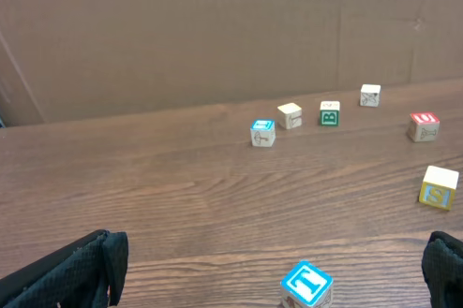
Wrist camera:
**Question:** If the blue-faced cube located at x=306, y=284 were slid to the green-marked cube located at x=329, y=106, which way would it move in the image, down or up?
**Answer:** up

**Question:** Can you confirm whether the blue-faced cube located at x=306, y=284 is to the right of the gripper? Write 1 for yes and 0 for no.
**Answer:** 1

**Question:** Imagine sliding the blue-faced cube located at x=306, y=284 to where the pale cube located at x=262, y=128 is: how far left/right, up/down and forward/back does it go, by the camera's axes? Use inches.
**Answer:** 1.3 inches to the left, then 4.9 inches up, then 8.7 inches forward

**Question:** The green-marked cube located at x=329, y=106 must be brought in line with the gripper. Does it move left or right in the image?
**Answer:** left

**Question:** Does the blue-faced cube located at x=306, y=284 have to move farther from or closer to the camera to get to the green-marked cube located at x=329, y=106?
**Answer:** farther

